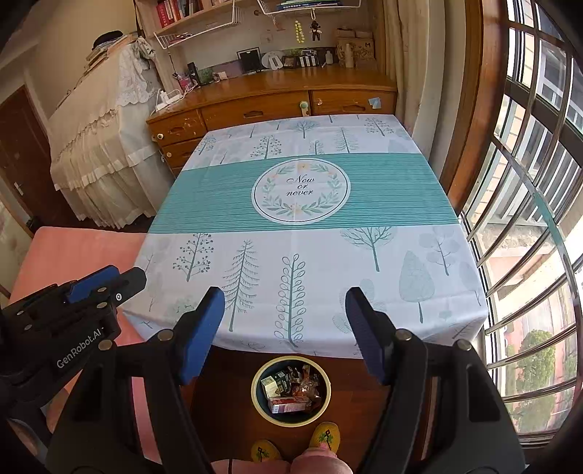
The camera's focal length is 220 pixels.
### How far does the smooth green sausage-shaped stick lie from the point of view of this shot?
I can't find the smooth green sausage-shaped stick in this picture.

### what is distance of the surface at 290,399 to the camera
about 588 mm

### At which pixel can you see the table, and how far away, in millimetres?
382,189, 419 mm

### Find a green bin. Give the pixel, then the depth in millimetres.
I'd need a view that shows the green bin, and this one doesn't.

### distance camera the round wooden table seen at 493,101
I can't answer that: there isn't a round wooden table in the photo.

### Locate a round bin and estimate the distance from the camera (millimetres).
291,391, 636 mm

